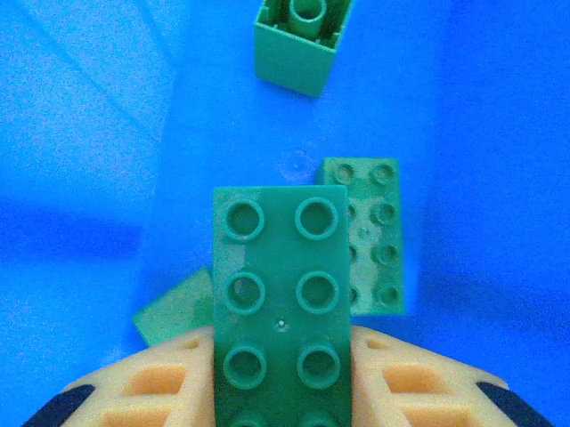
Point (271, 164): more than 0.3m from the lens or not? Answer in JSON.
=> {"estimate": false}
At what distance from the camera does point (287, 311) appear? Use metres. Answer in JSON.
=> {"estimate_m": 0.077}
camera to point (298, 294) distance pls
Use metres. Answer in JSON.
=> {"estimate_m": 0.074}
The green brick @ (280, 267) is less than 0.036m from camera, true? Answer in JSON.
=> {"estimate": false}
How much is the distance from the green brick @ (280, 267) to point (287, 311)? Use metres. Answer in JSON.
=> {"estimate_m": 0.010}
Looking at this photo, what's the depth of point (198, 346)? Use metres. Answer in JSON.
=> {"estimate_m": 0.079}
Compared with point (335, 256), is point (129, 226) farther from the camera? Answer in JSON.
=> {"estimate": true}
